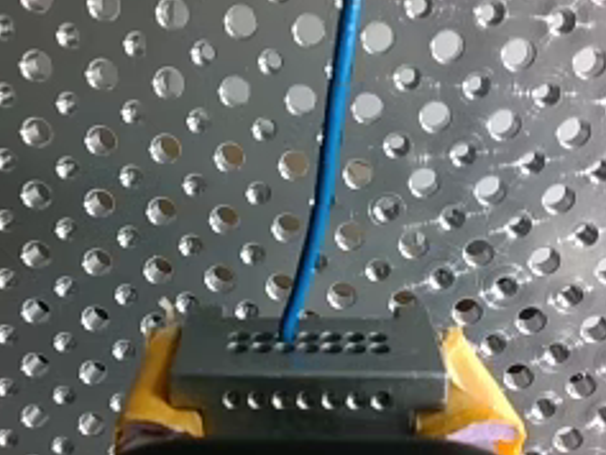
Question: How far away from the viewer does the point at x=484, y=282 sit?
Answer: Approximately 24.3 centimetres.

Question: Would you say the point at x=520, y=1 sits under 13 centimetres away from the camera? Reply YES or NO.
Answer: NO

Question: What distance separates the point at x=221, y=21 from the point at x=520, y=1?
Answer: The distance is about 8.5 centimetres.

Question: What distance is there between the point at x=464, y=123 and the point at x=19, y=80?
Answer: It's about 13.4 centimetres.

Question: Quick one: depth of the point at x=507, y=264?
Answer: Maybe 24.1 centimetres.

